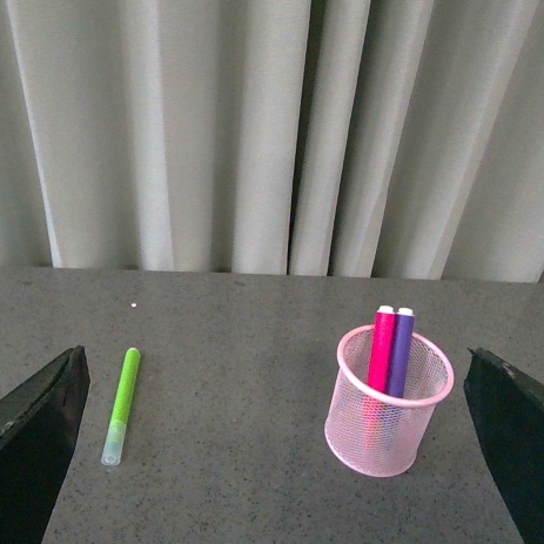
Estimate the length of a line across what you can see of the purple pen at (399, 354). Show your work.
Physical size ≈ 6.9 cm
Opposite edges: (394, 396), (406, 308)
Apparent size = √((406 − 394)² + (396 − 308)²) = 89 px
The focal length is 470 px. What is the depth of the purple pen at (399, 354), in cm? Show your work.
Distance from the camera = focal length × physical size / apparent size = 470 × 6.9 / 89 = 36.4 cm
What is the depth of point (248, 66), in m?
0.535
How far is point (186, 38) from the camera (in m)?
0.502
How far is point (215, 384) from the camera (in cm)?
47.9
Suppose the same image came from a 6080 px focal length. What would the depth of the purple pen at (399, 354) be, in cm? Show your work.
Distance from the camera = focal length × physical size / apparent size = 6080 × 6.9 / 89 = 471.4 cm
